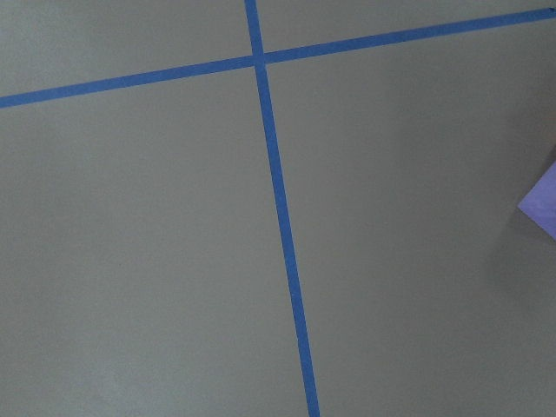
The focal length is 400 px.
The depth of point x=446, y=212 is 366 mm.
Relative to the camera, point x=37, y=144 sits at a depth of 371 mm.
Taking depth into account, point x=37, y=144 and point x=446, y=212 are 380 mm apart.
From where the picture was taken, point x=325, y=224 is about 368 mm away.
